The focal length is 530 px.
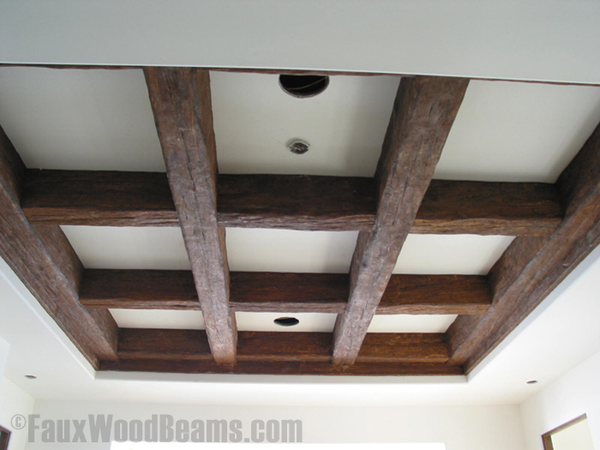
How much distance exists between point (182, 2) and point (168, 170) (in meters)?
0.85

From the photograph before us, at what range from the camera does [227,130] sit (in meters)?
2.31

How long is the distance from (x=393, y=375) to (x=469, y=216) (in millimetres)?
2051

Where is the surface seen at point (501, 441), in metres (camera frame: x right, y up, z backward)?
(1.67, -1.80, -4.41)

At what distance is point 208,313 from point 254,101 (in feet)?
5.05

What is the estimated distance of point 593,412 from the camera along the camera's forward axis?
359 centimetres

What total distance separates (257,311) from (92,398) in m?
2.02

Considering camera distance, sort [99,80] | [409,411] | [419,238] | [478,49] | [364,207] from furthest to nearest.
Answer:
[409,411], [419,238], [364,207], [99,80], [478,49]

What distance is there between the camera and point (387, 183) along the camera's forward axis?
7.25 ft

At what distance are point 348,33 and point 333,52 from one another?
8 cm

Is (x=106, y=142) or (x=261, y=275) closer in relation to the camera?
(x=106, y=142)

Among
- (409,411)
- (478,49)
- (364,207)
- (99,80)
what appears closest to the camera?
(478,49)

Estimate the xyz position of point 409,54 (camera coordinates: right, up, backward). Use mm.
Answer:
(312, 487, -1514)

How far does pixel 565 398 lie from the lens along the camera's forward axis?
3939mm

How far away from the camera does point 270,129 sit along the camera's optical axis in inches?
90.7

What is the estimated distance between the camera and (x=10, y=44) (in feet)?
4.82

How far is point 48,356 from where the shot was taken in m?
3.63

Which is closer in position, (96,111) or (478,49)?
(478,49)

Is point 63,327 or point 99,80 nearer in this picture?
point 99,80

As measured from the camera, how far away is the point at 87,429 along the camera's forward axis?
4.32 meters

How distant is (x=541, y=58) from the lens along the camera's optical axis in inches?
59.5

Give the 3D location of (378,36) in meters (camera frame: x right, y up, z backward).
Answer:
(0.22, 0.52, -1.45)

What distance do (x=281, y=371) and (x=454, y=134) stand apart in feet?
8.03
